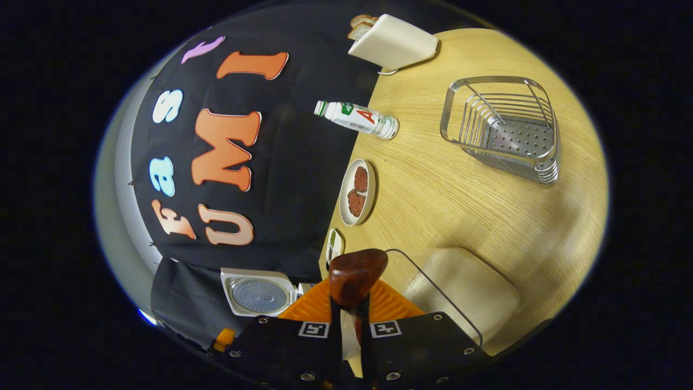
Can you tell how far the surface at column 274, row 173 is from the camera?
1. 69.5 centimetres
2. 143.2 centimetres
1.
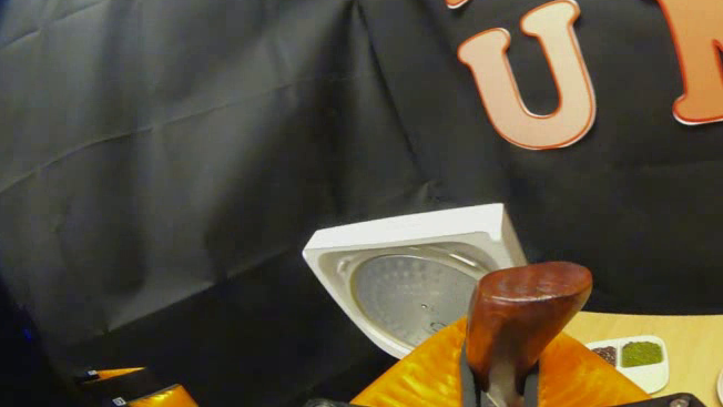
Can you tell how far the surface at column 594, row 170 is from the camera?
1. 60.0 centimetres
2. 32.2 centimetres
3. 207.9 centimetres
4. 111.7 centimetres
1.
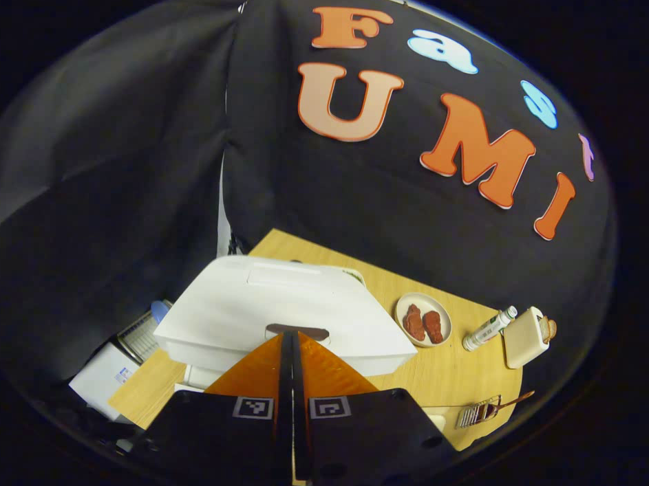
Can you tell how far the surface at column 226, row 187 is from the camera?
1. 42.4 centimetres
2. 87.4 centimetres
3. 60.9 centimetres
2.
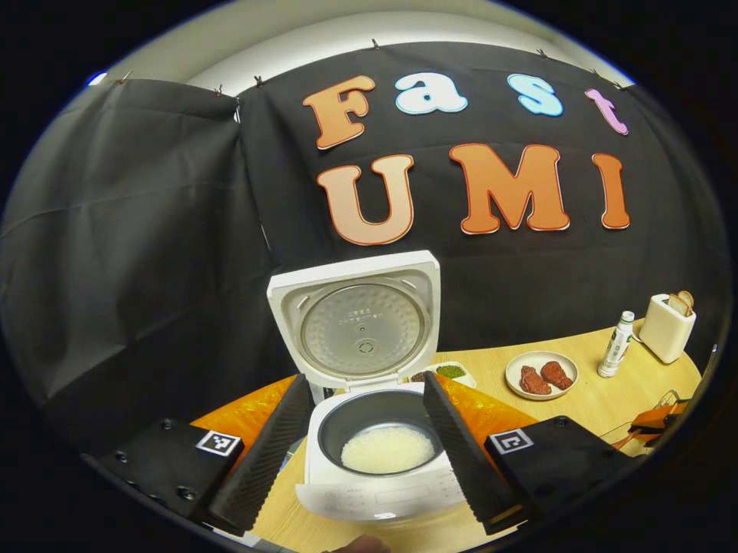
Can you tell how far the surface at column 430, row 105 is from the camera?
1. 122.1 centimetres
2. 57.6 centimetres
2.
